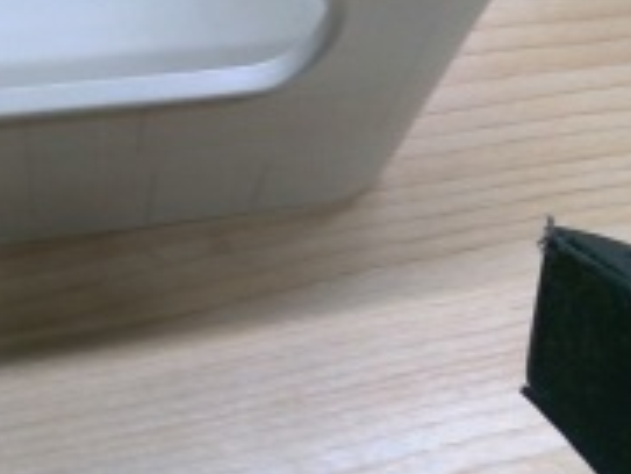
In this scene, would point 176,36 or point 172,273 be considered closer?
point 172,273

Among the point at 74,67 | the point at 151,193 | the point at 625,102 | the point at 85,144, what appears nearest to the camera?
the point at 85,144

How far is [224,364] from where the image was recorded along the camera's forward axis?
0.15 m

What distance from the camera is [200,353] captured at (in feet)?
0.50

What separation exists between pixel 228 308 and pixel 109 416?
34 millimetres

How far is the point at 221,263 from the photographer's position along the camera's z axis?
16.6 centimetres

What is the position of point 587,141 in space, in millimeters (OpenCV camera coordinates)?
(70, -25, 214)

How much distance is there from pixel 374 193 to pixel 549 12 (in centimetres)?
9.7

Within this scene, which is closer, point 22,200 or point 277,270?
point 22,200

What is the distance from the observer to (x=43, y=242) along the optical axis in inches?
6.26

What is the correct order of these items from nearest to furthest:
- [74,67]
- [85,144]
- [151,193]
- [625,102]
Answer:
[85,144]
[151,193]
[74,67]
[625,102]

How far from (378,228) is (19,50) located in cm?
10.4

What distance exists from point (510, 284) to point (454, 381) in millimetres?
30

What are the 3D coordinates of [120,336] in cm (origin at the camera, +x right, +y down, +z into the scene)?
(-4.0, 2.0, 15.1)

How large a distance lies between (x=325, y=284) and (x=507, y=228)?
0.05 metres

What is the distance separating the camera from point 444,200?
0.19 meters

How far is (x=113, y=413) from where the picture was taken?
14.1 cm

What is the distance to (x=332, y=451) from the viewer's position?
0.15 meters

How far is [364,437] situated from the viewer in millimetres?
151

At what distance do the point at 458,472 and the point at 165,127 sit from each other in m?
0.09

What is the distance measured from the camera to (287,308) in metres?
0.16

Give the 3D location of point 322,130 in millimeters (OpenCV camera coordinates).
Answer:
(1, -22, 156)
